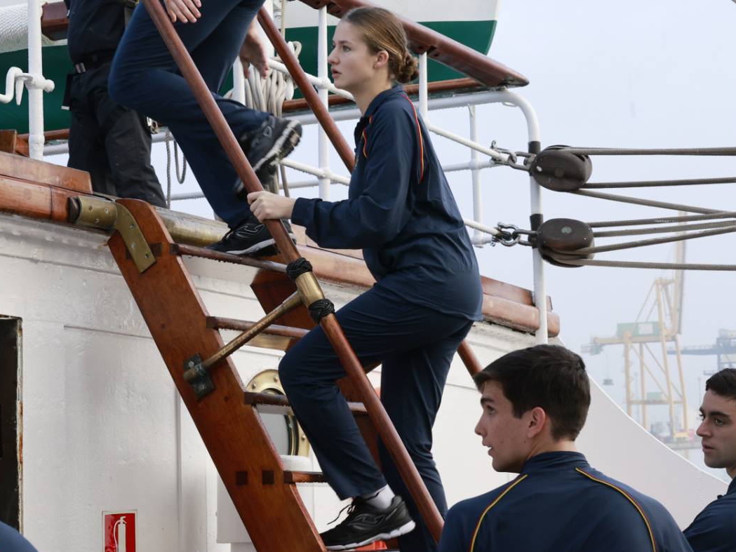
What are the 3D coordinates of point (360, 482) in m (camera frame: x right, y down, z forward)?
(-0.02, 0.51, 3.69)

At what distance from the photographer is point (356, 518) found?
3.67 metres

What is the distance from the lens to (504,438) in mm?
2843

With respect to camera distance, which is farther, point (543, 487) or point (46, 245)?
point (46, 245)

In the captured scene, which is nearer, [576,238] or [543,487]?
[543,487]

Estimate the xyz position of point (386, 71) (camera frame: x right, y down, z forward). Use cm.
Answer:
(5, -53, 379)

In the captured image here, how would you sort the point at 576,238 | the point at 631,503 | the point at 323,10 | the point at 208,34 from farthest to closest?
1. the point at 576,238
2. the point at 323,10
3. the point at 208,34
4. the point at 631,503

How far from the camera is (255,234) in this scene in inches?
164

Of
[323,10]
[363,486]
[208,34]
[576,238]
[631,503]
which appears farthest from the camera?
[576,238]

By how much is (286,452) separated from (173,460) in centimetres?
65

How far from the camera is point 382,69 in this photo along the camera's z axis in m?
3.78

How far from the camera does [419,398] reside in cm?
385

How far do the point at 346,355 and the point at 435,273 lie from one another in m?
0.33

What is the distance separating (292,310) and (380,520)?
711 millimetres

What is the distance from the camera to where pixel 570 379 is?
9.39 ft

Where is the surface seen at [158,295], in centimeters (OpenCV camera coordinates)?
(-58, 5, 407)

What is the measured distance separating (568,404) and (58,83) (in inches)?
456

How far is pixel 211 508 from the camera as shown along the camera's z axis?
450 cm

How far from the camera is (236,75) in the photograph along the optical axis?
5.06 metres

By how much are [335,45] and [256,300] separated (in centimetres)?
122

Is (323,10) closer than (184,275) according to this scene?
No

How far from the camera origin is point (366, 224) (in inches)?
140

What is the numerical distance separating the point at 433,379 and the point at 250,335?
1.61 feet
